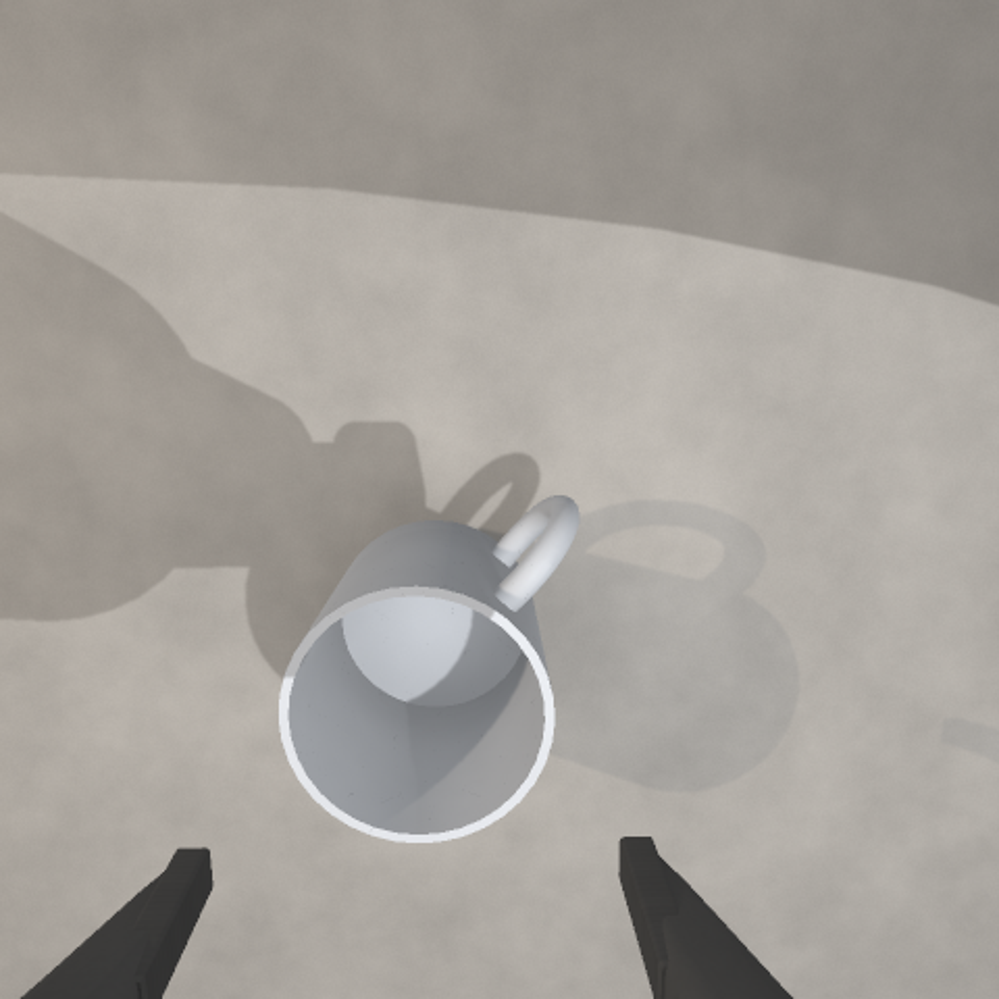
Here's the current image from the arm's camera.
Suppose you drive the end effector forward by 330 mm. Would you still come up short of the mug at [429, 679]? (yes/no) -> No.
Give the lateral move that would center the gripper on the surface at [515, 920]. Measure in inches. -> 1.2 in to the right.
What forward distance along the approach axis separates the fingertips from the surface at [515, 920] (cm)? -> 18.3 cm.
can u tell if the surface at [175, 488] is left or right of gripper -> Left.
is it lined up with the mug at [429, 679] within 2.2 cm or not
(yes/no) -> No.
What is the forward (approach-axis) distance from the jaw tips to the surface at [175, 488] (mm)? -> 191 mm.
